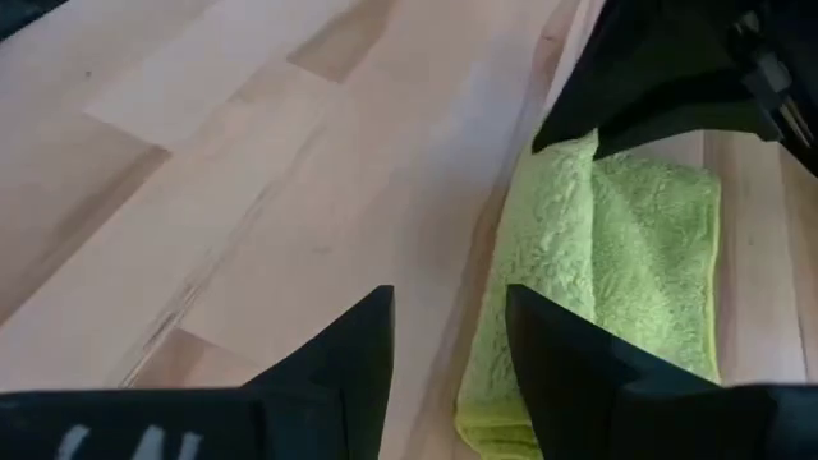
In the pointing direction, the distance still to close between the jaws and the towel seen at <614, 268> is 2.2 inches.
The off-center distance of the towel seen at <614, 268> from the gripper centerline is 2.8 inches to the right.
